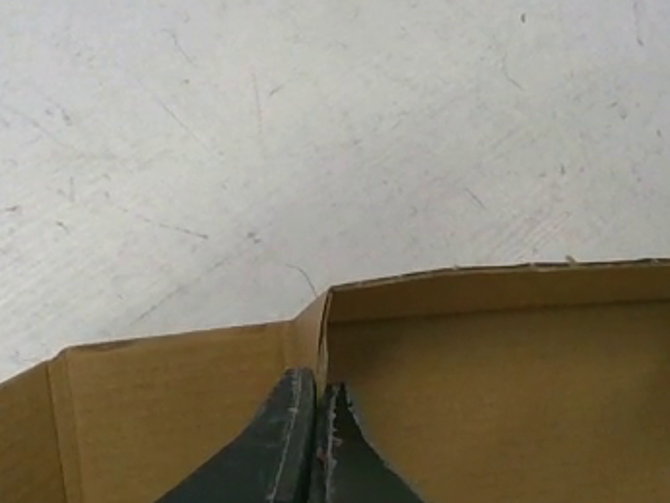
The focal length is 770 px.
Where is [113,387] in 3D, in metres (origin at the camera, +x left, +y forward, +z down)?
(0.060, 0.206, 0.037)

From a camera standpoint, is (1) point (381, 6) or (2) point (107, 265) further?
(1) point (381, 6)

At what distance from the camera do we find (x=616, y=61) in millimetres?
303

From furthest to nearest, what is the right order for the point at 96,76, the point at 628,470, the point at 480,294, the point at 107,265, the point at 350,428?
the point at 96,76 > the point at 107,265 > the point at 628,470 > the point at 480,294 > the point at 350,428

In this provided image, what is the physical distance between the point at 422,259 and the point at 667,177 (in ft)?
0.33

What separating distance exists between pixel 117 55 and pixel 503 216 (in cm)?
15.3

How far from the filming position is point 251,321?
249 millimetres

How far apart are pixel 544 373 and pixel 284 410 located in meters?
0.12

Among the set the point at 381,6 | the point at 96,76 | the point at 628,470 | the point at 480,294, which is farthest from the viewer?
the point at 381,6

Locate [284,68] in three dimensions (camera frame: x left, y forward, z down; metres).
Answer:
(0.019, 0.289, -0.067)

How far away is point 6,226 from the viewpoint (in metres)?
0.26

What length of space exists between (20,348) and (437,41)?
0.617 ft

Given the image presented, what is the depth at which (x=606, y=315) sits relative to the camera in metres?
0.21

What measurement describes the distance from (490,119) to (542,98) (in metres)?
0.02

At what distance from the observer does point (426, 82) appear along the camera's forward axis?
0.29m

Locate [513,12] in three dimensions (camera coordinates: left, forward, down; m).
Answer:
(-0.071, 0.309, -0.094)

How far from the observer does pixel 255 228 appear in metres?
0.26

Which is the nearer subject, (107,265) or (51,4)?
(107,265)

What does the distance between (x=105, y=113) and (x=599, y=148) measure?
180 mm

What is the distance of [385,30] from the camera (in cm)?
30.0

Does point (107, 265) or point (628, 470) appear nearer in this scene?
point (628, 470)

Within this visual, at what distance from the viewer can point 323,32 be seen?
29.8cm

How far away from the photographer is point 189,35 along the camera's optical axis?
0.29 metres
